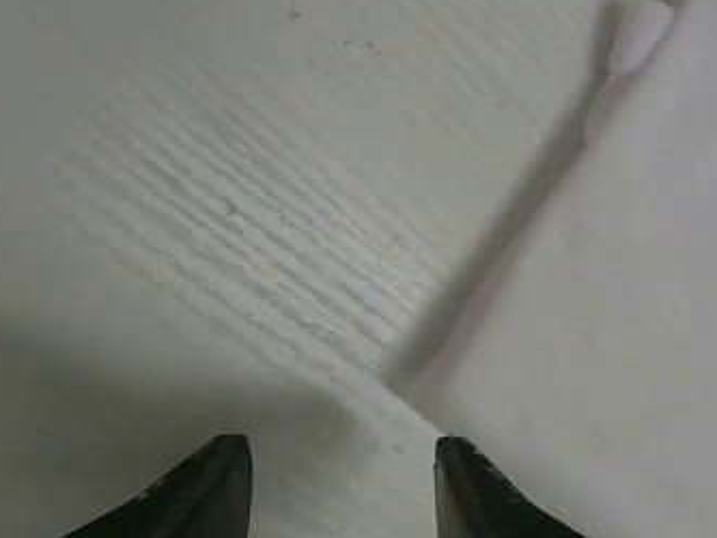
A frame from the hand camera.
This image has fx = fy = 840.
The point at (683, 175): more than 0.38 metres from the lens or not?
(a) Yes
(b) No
(b)
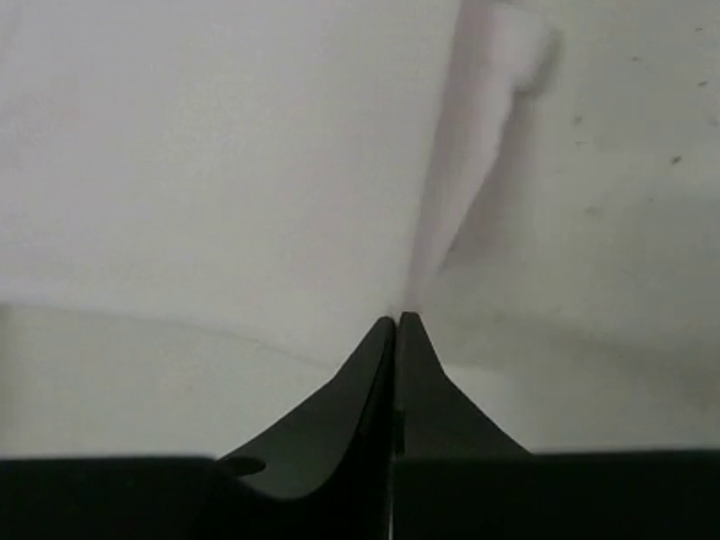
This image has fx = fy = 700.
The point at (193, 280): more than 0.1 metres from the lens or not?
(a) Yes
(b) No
(a)
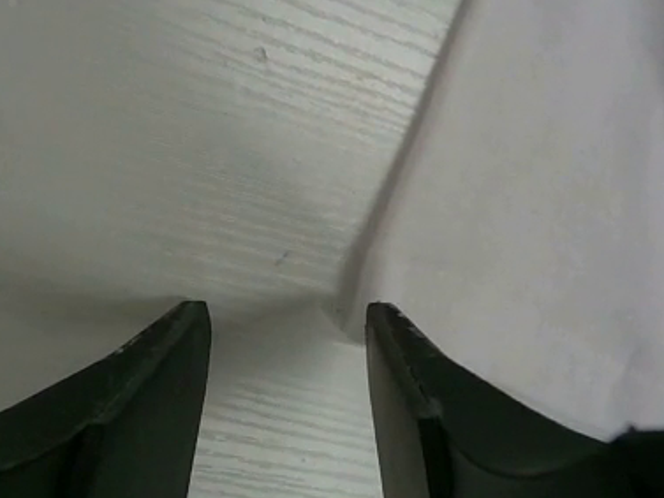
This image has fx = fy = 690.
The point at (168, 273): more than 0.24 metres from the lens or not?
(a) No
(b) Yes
(a)
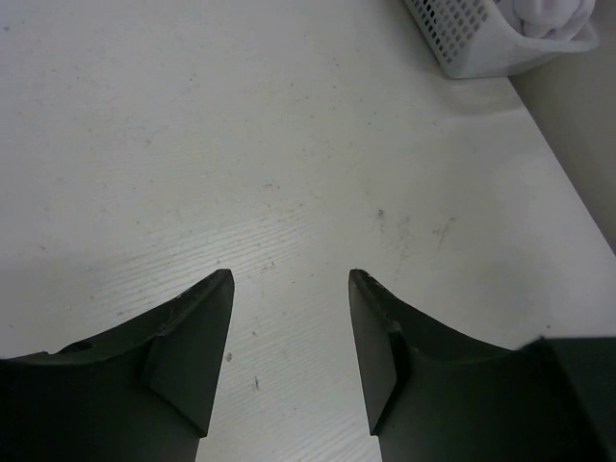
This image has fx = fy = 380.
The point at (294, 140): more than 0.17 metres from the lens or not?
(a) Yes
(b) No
(a)
